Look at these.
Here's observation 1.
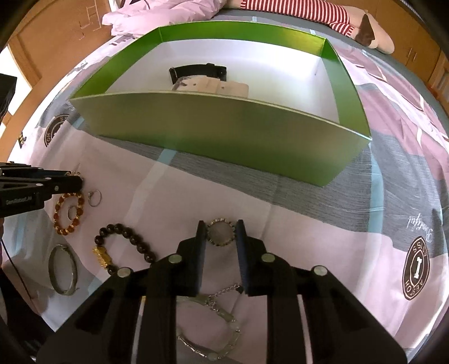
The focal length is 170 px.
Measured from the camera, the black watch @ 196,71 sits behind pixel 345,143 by 4.8 inches.
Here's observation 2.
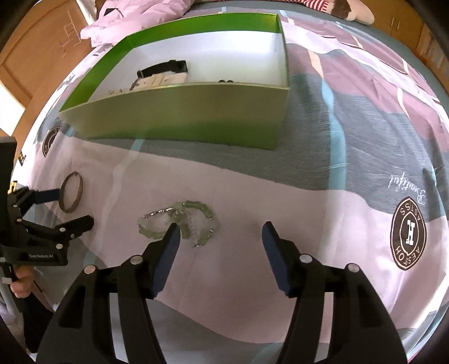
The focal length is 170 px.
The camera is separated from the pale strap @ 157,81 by 5.0 inches.
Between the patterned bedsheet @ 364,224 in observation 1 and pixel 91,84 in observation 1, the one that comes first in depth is the patterned bedsheet @ 364,224 in observation 1.
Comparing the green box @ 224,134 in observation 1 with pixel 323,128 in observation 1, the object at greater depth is the green box @ 224,134 in observation 1.
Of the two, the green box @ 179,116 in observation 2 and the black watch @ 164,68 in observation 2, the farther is the black watch.
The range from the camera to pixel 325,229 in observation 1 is 4.7 inches.
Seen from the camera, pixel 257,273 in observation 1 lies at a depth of 2.7 inches.
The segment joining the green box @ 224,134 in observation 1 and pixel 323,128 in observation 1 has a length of 2.6 inches.
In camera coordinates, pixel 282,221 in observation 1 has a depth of 5.0 inches.
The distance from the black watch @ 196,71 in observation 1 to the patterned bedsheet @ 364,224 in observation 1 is 10.5 inches.
